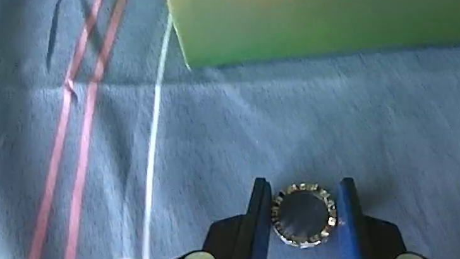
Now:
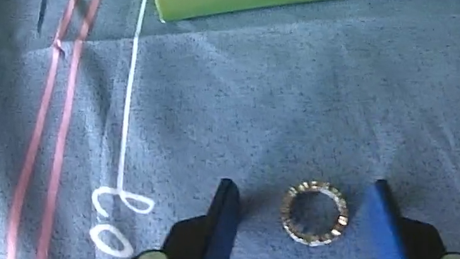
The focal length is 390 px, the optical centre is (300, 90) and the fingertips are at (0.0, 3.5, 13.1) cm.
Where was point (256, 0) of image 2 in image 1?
[293, 48]
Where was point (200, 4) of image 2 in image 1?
[230, 51]
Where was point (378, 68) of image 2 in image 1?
[426, 135]
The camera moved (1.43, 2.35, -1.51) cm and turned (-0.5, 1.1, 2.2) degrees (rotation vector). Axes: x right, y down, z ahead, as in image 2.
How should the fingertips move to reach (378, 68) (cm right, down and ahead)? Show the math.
Same point in image 1: (426, 135)
Lens distortion: small
With the camera's turn undone = (426, 135) rotated by (0.5, -1.1, -2.2) degrees = (419, 127)
Disparity in y = 127 − 68 = 59 px
Pixels from centre = 127 − 90 = 37 px
Depth = (focal length × move down − pixels from centre × move ahead) / disparity = (390 × 2.35 − 37 × (-1.51)) / 59 = (916.5 − (-55.87)) / 59 = 972.37 / 59 = 16.5 cm
Right of the camera = (x − centre x) × depth / focal length = (378 − 300) × 16.5 / 390 = 3.3 cm
Down from the camera = (y − centre y) × depth / focal length = (68 − 90) × 16.5 / 390 = -0.9 cm
Offset = (right, down, depth) − fingertips = (3.3, -0.9, 16.5) − (0.0, 3.5, 13.1) = (3.3, -4.4, 3.4) cm
Is that point where the fingertips would close? no
